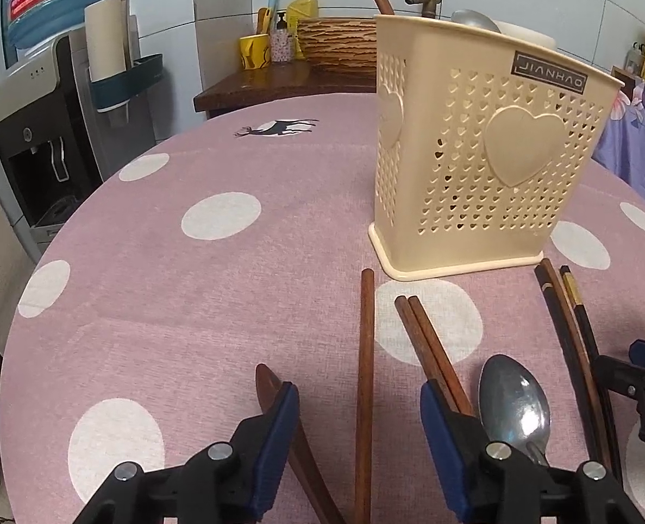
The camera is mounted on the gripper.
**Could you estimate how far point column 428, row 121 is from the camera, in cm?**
13.5 cm

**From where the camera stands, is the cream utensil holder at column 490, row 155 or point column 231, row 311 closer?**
the cream utensil holder at column 490, row 155

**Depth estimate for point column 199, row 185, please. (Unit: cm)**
31.4 cm

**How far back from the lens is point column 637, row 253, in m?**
0.228 m

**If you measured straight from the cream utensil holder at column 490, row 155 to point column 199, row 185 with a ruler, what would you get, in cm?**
26.7 cm

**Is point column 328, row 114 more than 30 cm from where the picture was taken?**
yes

